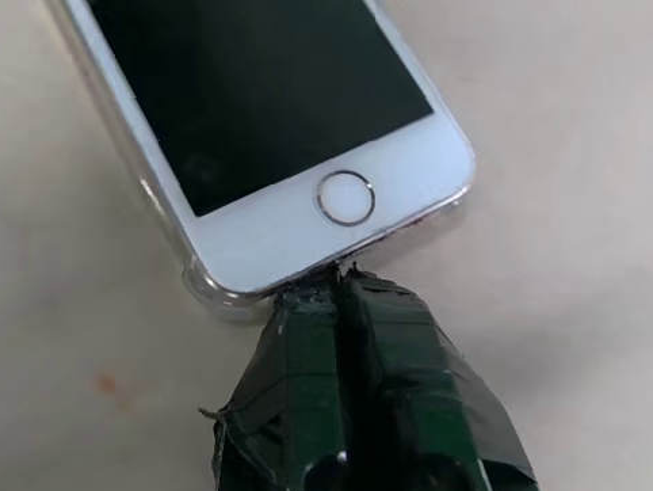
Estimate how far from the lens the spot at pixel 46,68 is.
About 10.1cm.
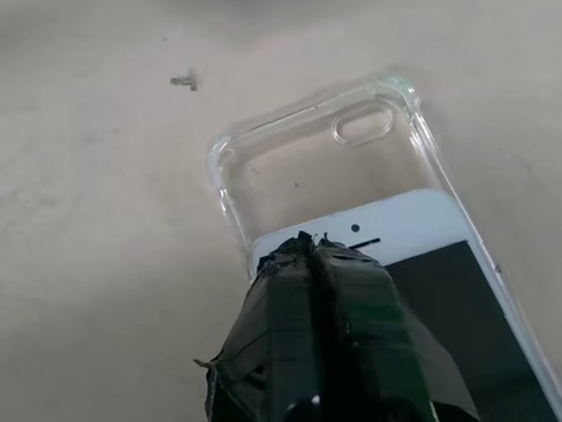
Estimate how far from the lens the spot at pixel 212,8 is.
About 14.4cm.
